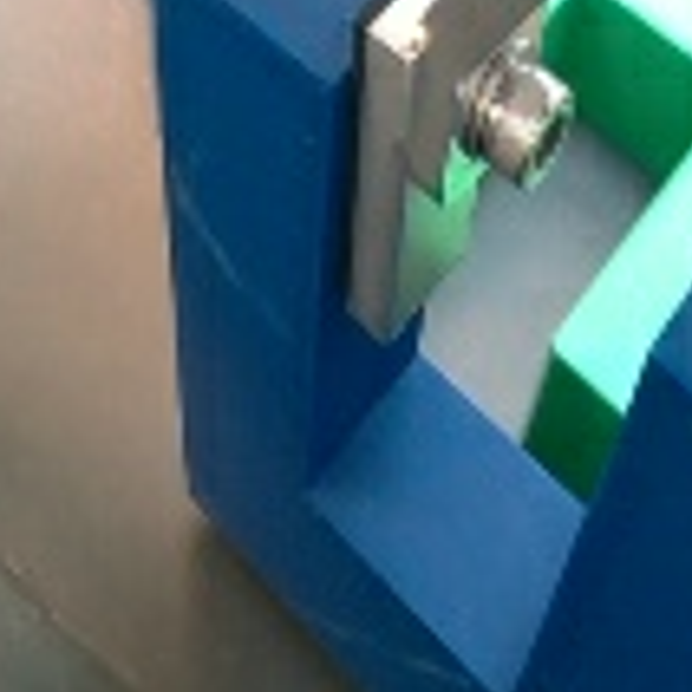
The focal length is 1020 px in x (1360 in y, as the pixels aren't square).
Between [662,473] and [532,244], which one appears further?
[532,244]

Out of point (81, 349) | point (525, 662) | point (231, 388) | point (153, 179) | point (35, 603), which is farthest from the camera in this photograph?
point (153, 179)

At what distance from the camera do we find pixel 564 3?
246 mm

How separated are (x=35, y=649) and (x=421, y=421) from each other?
0.244ft

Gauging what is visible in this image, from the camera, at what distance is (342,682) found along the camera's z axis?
7.70 inches

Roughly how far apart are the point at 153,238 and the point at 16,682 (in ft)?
0.312

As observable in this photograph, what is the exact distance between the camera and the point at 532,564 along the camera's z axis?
16.3 cm

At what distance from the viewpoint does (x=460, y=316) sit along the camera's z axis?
0.237 metres

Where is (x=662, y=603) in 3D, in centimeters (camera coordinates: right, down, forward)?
(3.5, 2.1, 11.5)

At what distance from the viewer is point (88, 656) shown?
0.192 meters

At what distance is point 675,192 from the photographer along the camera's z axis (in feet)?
0.710

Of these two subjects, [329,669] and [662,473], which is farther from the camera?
[329,669]

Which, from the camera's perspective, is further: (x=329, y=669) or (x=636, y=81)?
(x=636, y=81)

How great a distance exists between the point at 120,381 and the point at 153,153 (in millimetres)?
51

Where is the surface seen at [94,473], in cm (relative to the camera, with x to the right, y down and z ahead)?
(-5.3, 2.0, 21.0)

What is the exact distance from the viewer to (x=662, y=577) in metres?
0.113

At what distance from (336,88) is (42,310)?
0.132m

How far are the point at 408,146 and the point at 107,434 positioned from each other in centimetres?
11.8

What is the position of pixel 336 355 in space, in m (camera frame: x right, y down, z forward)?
(-0.002, 0.001, 0.149)

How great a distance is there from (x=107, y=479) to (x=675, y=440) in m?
0.136

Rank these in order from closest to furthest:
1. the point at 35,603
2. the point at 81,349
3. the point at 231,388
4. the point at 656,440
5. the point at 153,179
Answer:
1. the point at 656,440
2. the point at 231,388
3. the point at 35,603
4. the point at 81,349
5. the point at 153,179

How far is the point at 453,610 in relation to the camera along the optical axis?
0.516 feet

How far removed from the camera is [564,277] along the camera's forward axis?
243 millimetres
